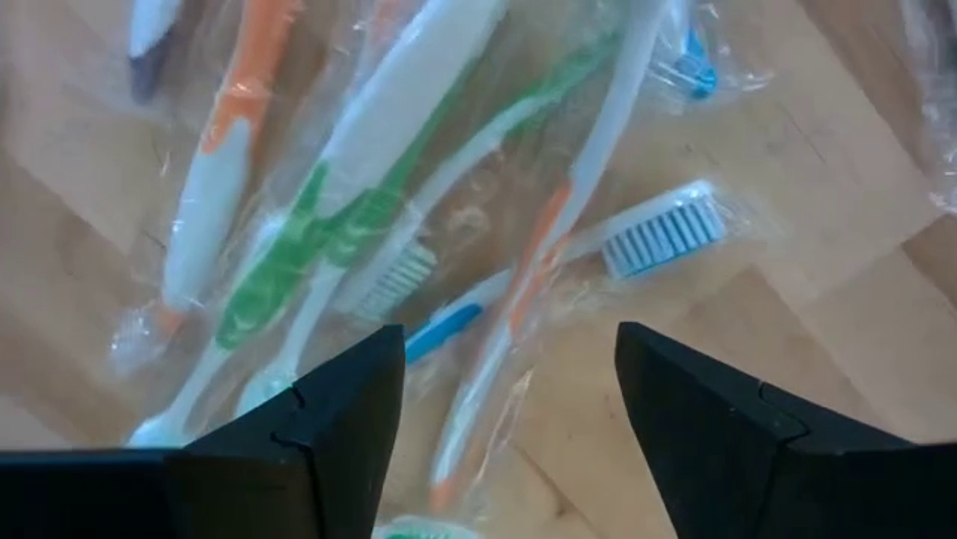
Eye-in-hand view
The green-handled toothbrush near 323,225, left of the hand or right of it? left
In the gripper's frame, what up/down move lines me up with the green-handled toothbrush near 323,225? up: 2.1 cm
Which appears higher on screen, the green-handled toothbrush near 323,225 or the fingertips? the green-handled toothbrush near 323,225
